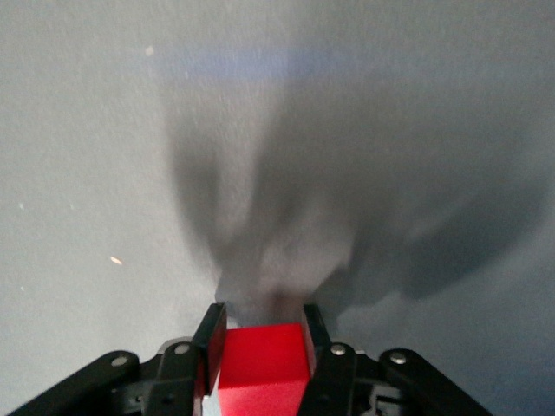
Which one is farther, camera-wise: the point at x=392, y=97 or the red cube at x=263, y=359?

the red cube at x=263, y=359

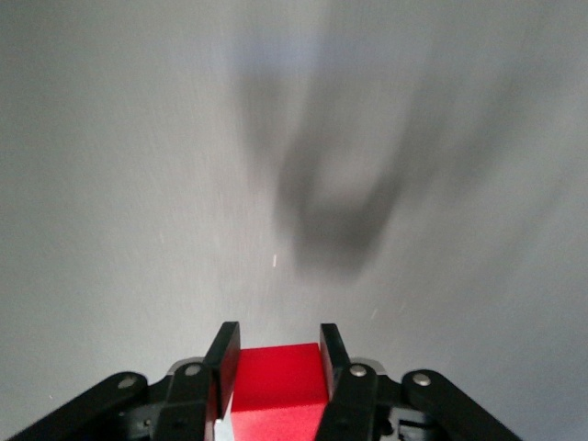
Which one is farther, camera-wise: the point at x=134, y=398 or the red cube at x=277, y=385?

the red cube at x=277, y=385

